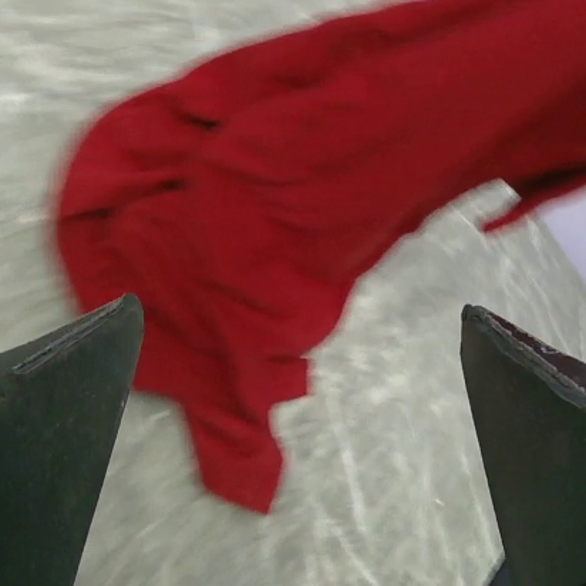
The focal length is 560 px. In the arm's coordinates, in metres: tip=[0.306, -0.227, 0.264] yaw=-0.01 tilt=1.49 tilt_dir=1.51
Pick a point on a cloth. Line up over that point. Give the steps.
Cloth: at (235, 194)
Where the gripper would land: (86, 476)
Error right in the picture ≈ 0.036 m
Error up in the picture ≈ 0.167 m
Picture right, in the arm's axes = (cos(yaw), sin(yaw)) = (cos(-0.01), sin(-0.01)) = (1.000, -0.010)
Picture up, in the arm's axes = (-sin(yaw), cos(yaw)) = (0.010, 1.000)
Move = error right · picture right + error up · picture up = 0.036 · (1.000, -0.010) + 0.167 · (0.010, 1.000) = (0.038, 0.167) m
Goal = tip + move = (0.306, -0.227) + (0.038, 0.167) = (0.344, -0.060) m
Distance to move = √(0.038² + 0.167²) = 0.171 m
Lined up before moving (within 0.02 m)? 0.171 ≥ 0.02, so no
